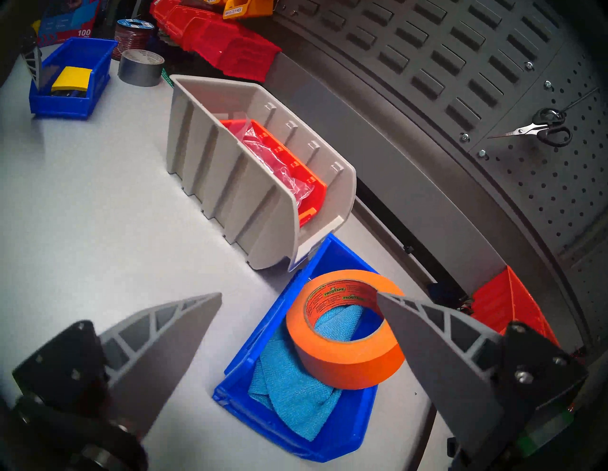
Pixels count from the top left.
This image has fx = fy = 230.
**Question:** Please tell me the depth of point 303,332 as seen from the camera. No need to be exact. Use a full sentence.
**Answer:** From the viewpoint of this photo, point 303,332 is 186 mm away.

**Question:** Please tell me the depth of the beige ribbed bin at 230,177 as seen from the camera. No need to be exact. Use a full sentence.
**Answer:** From the viewpoint of this photo, the beige ribbed bin at 230,177 is 231 mm away.

**Question:** Please tell me the depth of point 497,178 as seen from the camera. No need to be exact. Use a full sentence.
**Answer:** From the viewpoint of this photo, point 497,178 is 309 mm away.

**Question:** Please tell me the depth of the orange tape roll at 342,355 as seen from the camera. No need to be exact. Use a full sentence.
**Answer:** From the viewpoint of this photo, the orange tape roll at 342,355 is 164 mm away.

